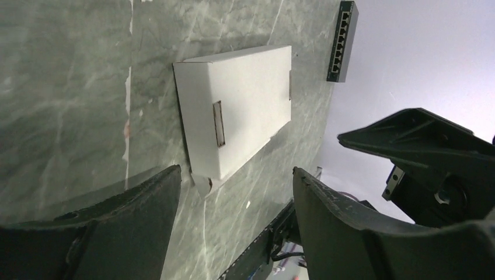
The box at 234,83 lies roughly 6 cm from the fingertips.
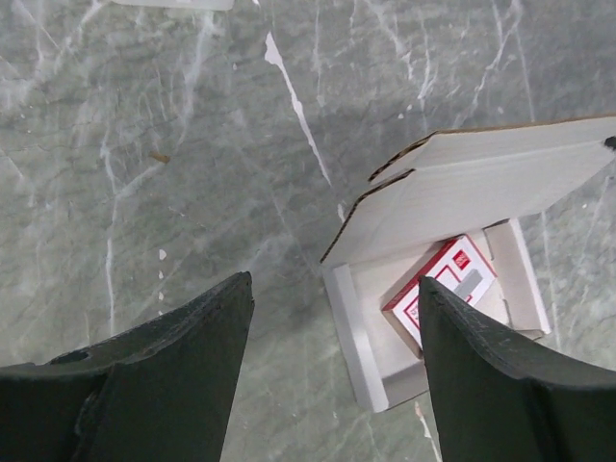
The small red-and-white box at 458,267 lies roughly 13 cm from the fingertips.
